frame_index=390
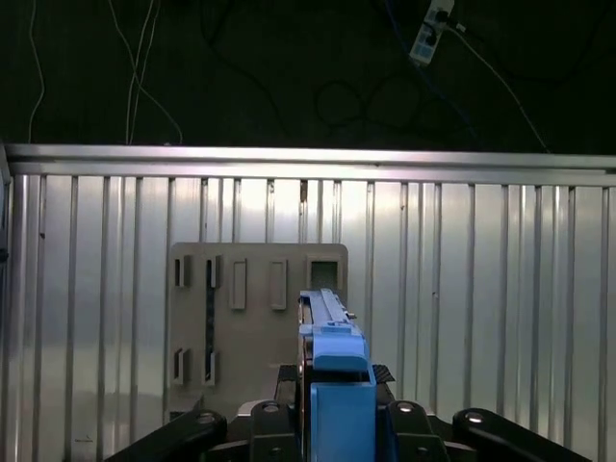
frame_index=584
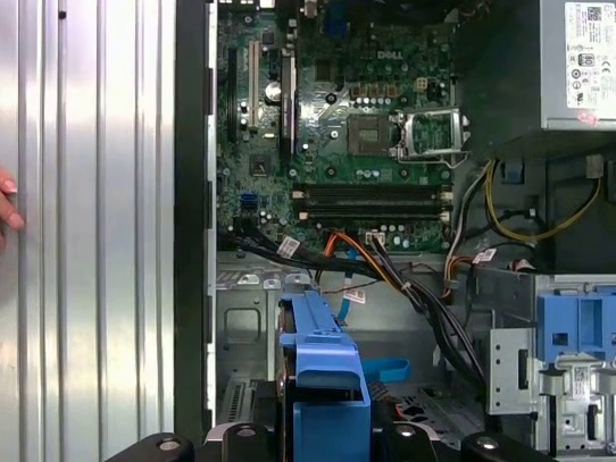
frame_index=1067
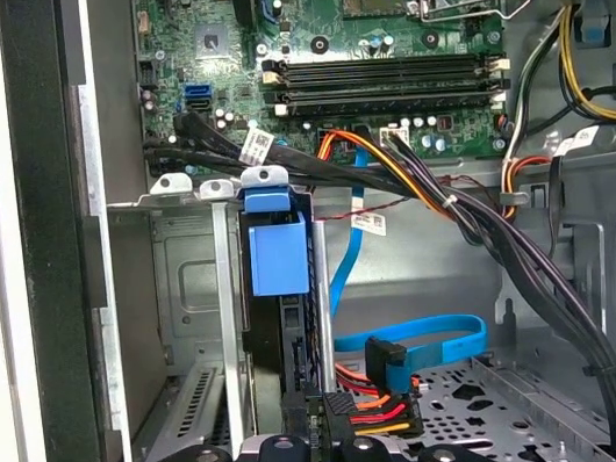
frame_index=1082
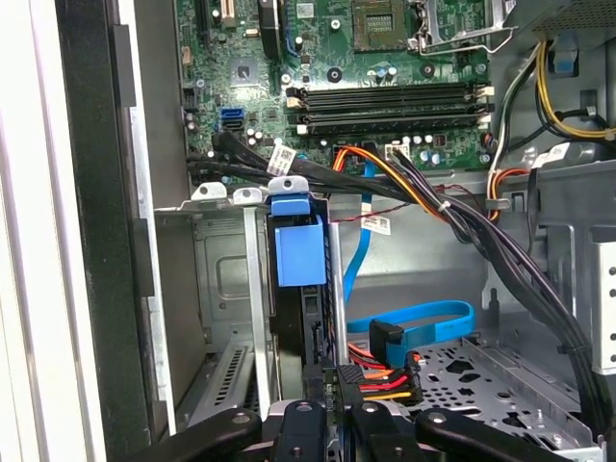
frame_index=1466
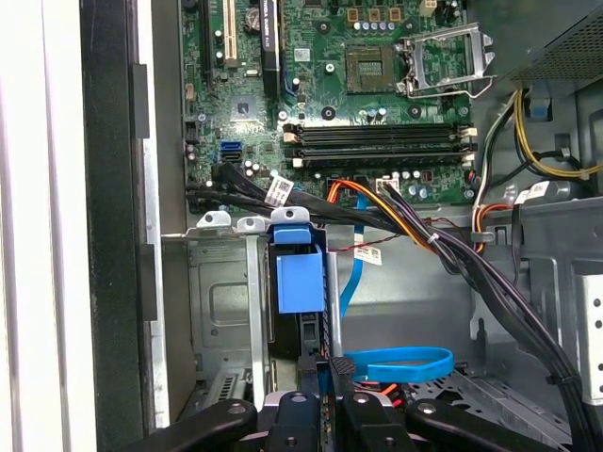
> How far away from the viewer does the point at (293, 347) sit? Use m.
0.17
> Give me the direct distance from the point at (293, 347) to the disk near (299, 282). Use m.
0.03
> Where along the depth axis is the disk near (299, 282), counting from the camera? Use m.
0.17
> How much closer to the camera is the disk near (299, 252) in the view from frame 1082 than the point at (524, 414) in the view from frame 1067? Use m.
0.09
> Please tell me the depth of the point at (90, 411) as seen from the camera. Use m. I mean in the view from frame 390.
0.46
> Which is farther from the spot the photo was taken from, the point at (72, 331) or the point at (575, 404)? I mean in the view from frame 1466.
point at (72, 331)
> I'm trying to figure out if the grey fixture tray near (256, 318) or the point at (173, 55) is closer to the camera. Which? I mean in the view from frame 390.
grey fixture tray near (256, 318)
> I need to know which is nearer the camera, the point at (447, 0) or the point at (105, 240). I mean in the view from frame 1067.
point at (105, 240)
